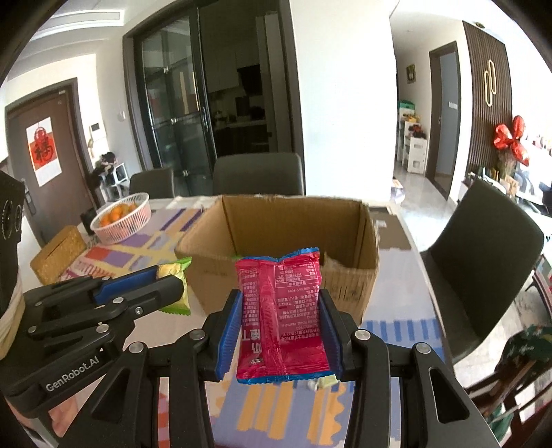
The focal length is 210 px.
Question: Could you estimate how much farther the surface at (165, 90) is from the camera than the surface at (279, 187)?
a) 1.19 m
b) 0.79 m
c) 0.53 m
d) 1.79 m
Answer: c

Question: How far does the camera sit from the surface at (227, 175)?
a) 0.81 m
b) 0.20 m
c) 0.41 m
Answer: a

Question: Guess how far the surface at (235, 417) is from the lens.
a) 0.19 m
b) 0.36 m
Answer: a

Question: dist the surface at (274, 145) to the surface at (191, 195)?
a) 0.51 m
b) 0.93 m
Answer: b

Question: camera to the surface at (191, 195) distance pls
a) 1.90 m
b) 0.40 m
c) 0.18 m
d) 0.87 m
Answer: a

